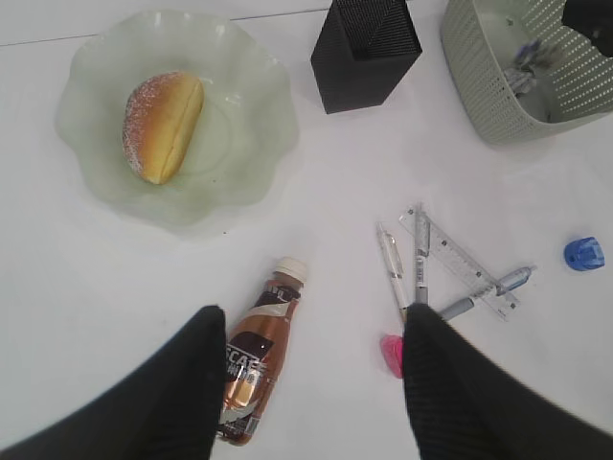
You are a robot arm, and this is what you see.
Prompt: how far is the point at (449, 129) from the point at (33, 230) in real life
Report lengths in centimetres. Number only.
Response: 45.8

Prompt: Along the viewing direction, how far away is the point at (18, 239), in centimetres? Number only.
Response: 43.6

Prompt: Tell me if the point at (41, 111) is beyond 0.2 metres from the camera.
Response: Yes.

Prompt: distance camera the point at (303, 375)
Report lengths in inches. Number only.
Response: 18.2

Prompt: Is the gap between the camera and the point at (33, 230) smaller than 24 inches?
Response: Yes.

